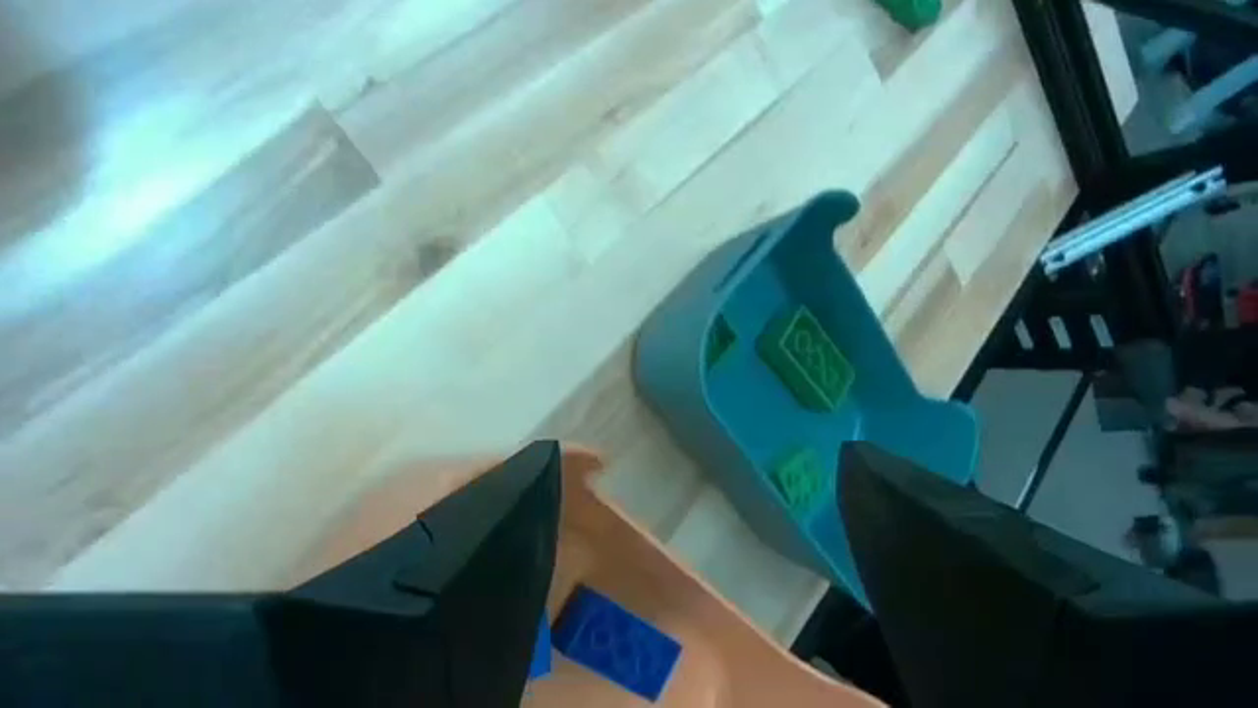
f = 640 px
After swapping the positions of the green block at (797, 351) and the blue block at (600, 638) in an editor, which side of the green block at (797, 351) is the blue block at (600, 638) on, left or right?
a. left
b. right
b
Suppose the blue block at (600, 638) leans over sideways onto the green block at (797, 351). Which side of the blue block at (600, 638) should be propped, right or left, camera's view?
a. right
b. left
a
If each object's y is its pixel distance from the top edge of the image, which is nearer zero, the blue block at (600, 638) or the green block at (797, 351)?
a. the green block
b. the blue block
a
